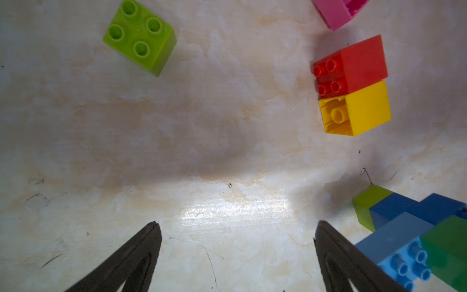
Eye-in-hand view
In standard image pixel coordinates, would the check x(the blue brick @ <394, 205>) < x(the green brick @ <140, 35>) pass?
no
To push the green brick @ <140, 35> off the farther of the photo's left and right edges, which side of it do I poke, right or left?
left
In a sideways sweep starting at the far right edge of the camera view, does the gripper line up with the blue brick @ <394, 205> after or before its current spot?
before
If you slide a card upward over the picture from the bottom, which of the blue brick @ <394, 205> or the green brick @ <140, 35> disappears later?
the green brick
